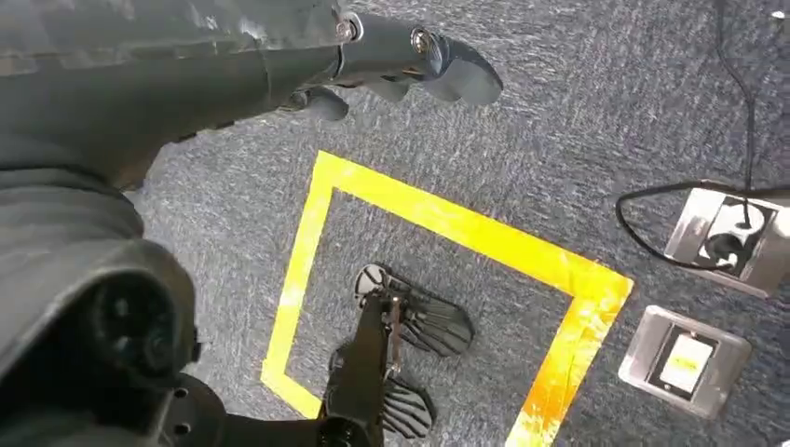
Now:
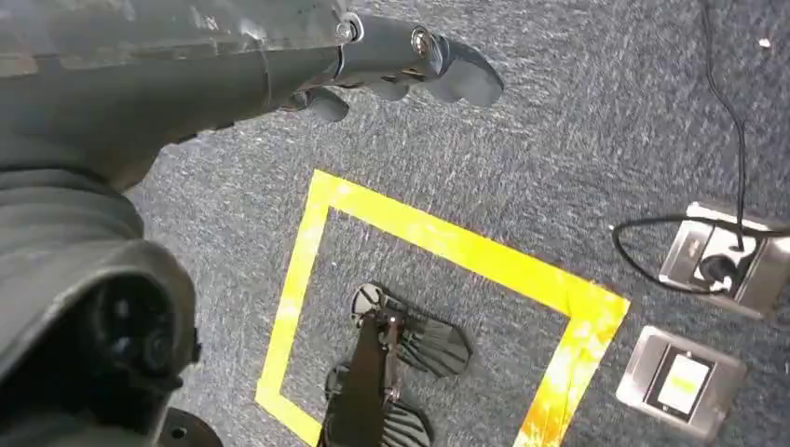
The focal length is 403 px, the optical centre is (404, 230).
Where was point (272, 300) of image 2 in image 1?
[277, 281]
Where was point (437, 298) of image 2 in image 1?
[440, 278]
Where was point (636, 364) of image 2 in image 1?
[639, 344]
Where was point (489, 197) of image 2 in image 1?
[493, 177]
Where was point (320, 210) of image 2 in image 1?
[325, 192]
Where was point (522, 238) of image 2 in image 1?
[525, 218]
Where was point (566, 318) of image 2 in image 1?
[569, 298]
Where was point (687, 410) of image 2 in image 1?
[689, 389]
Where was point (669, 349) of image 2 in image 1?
[672, 329]
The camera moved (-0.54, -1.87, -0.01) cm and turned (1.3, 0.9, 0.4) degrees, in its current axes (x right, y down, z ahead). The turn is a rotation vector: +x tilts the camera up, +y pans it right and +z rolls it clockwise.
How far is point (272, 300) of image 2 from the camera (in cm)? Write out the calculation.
Match in image 1: (277, 281)
Lens distortion: small
Corrected for the turn = (277, 281) rotated by (-1.3, -0.9, -0.4) degrees = (270, 292)
Shift in y = 292 - 300 = -8 px, too small to triangulate
Depth ≈ 92.7 cm
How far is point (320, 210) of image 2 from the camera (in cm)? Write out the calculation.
Match in image 1: (325, 192)
Lens distortion: small
Corrected for the turn = (325, 192) rotated by (-1.3, -0.9, -0.4) degrees = (318, 202)
Shift in y = 202 - 210 = -8 px, too small to triangulate
Depth ≈ 82.8 cm
